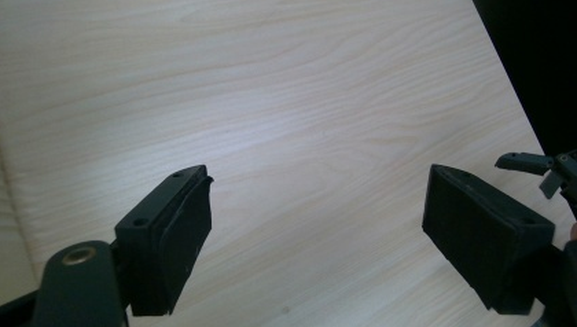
Camera distance of the spot at (241,311)? In cm, please.
Looks like 23.9 centimetres.

Camera-to-spot at (448,144) range? In cm, please.
Its depth is about 34.2 centimetres.

In this image, which is closer: the spot at (268,147) or the spot at (532,113)?
The nearer one is the spot at (268,147).

What's the camera depth reading for the spot at (368,269)? In cm, please.
28.0 centimetres or so.

What is the true 3D distance from the spot at (448,144) to the spot at (241,311)? In cm, please.
Approximately 28.2 centimetres.

Could you tell me how far apart the spot at (368,269) and the spot at (268,147) really are? In cm, please.
Estimated: 14.9 centimetres.

